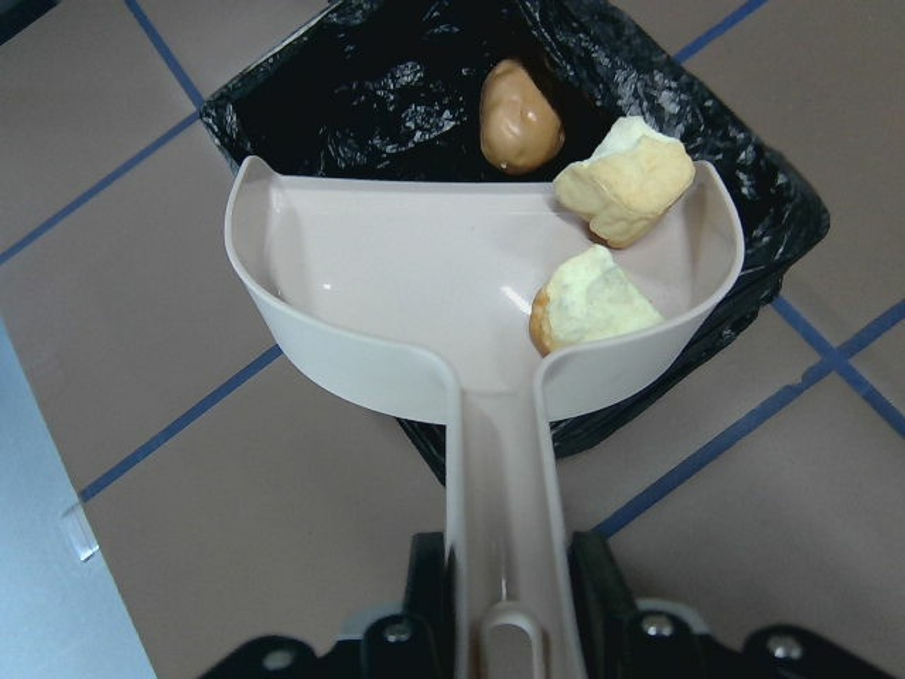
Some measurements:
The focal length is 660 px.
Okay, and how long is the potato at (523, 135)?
7.2 cm
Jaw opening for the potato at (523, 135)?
5.1 cm
